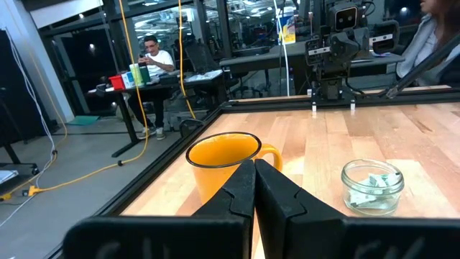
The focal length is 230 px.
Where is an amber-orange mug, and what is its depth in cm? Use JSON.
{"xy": [216, 155], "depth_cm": 39.0}
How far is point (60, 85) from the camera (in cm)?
438.2
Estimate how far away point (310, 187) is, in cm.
38.6
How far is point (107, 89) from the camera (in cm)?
252.3
